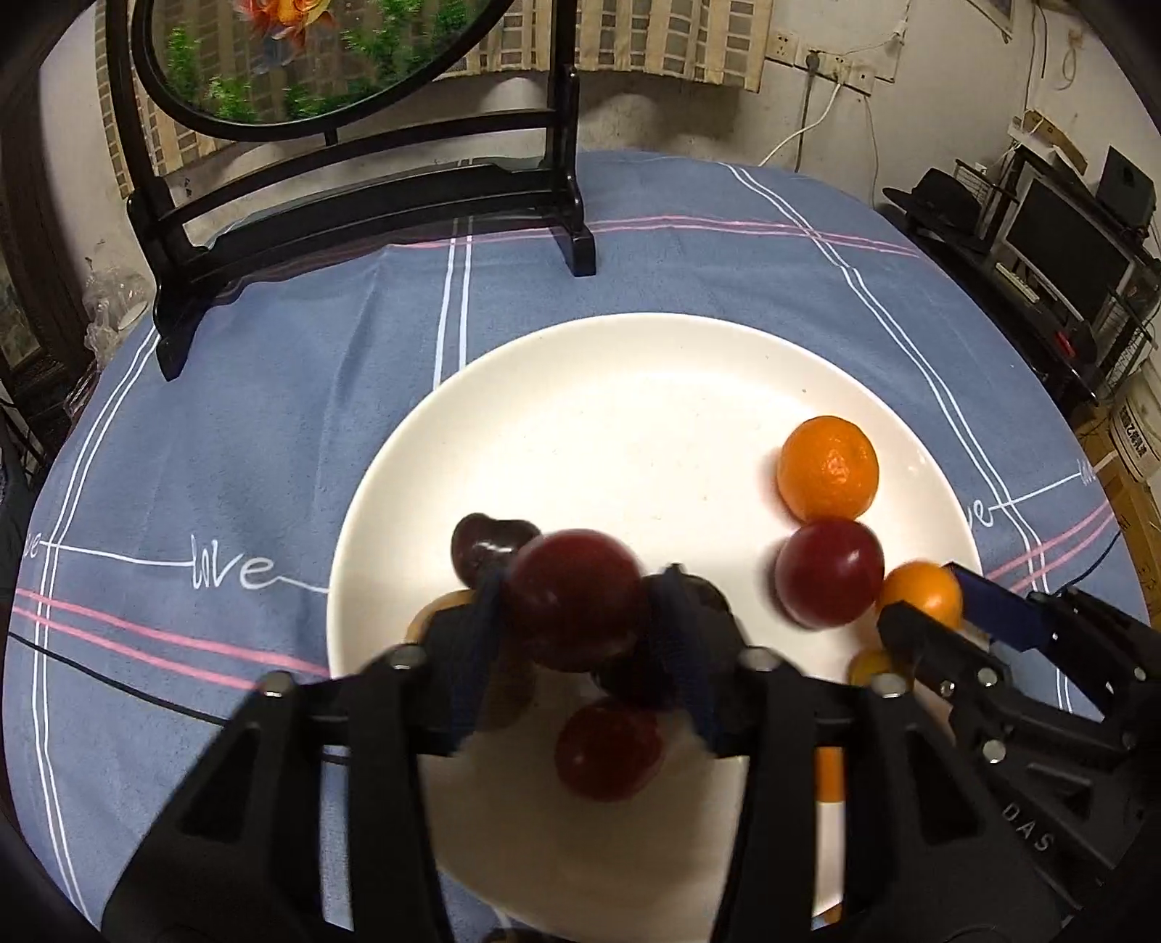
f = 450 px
1. Suppose this picture is shown in a mirrored, selfie-style preview. Does the near-black plum at (482, 544) appear on the left or right side of the mandarin at (827, 468)?
Right
2. Starting at the camera, which would the arm touch after the longer straight move, the mandarin at (827, 468) or the dark red plum at (573, 595)?
The mandarin
3. Hit the mandarin at (827, 468) from its right side, as seen in the image: would it move toward the picture's middle?
Yes
4. If you reflected this image in a mirror held along its side edge, would the reflection show the near-black plum at (482, 544) to the left or right of the small orange at (921, 595)?
Right
5. Applying a synthetic depth-of-field filter focused right near the lens, which would lose more detail, the dark red plum at (573, 595) or the mandarin at (827, 468)?
The mandarin
